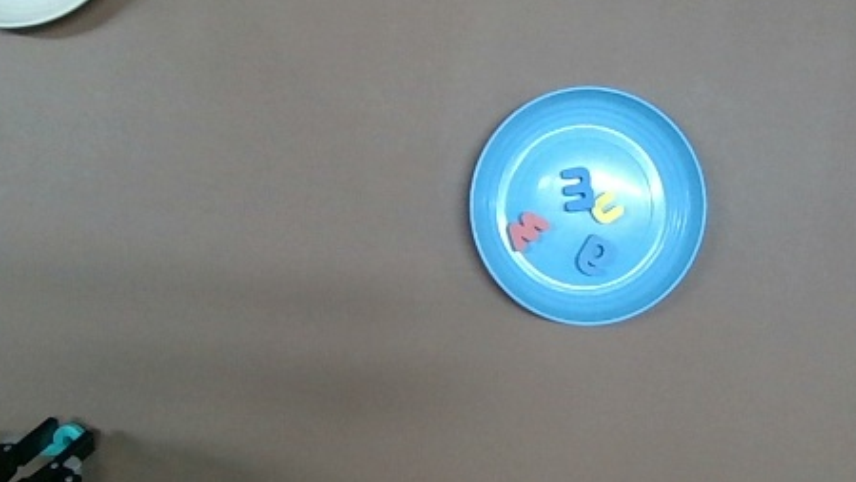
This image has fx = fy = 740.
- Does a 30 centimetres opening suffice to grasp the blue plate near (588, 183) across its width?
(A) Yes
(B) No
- (A)
